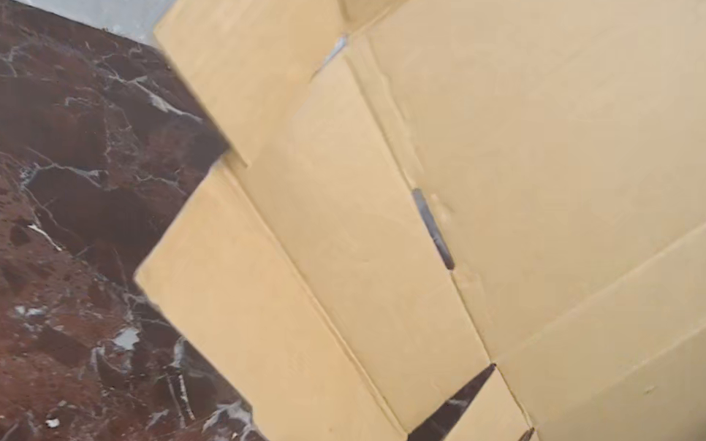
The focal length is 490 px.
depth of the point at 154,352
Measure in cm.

about 31.8 centimetres

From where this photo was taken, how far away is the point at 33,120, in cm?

about 37.7 centimetres

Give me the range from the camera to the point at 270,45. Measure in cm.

about 13.7 centimetres

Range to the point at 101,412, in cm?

about 26.2 centimetres

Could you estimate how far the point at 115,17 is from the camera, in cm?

about 57.2 centimetres

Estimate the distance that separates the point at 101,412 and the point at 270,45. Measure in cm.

about 23.5 centimetres

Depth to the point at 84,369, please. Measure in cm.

about 27.2 centimetres

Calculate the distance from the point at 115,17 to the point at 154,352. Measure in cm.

about 42.6 centimetres

